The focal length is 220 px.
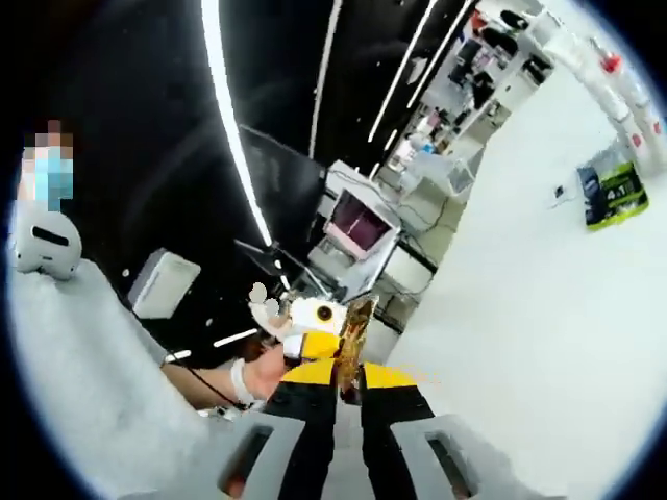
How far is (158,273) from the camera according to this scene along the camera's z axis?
70.82 inches

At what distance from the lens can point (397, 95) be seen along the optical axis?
4283mm

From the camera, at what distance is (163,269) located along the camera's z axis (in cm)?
184.1

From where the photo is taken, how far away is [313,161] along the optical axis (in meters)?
0.566

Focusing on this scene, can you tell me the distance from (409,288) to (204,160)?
8.093 feet

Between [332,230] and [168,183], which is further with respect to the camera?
[168,183]

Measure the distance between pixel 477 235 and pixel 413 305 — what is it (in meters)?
1.574

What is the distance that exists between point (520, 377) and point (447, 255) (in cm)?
44.4

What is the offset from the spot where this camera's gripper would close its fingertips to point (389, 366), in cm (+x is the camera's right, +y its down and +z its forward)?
(8.3, 18.2, 32.5)

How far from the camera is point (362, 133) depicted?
4.699 meters

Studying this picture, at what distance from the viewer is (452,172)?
1.703m

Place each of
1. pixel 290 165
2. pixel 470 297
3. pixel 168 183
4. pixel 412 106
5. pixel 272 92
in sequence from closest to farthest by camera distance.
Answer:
1. pixel 470 297
2. pixel 290 165
3. pixel 168 183
4. pixel 272 92
5. pixel 412 106

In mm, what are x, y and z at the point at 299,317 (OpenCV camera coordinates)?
(-62, 73, 276)

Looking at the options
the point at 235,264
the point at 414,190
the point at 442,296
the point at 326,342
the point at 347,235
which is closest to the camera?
the point at 326,342

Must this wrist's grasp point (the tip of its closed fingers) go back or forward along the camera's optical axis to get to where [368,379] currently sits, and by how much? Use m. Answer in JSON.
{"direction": "back", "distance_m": 0.039}

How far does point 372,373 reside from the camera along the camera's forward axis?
9.4 centimetres

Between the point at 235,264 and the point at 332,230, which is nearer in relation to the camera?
the point at 332,230

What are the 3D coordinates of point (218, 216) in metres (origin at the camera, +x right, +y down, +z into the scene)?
(-1.765, -0.618, 2.599)

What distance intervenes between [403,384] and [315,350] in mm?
105

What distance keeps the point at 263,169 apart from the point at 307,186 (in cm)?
21.9

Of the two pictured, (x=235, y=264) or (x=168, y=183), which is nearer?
(x=168, y=183)

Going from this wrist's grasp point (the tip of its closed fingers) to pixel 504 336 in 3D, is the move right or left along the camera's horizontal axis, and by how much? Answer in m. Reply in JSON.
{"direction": "right", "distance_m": 0.192}

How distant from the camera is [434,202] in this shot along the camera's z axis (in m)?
3.439

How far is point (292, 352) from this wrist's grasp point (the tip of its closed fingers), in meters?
0.105

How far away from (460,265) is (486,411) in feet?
1.177

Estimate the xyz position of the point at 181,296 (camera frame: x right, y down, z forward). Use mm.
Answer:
(-2337, 494, 2442)

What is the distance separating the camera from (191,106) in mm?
1191
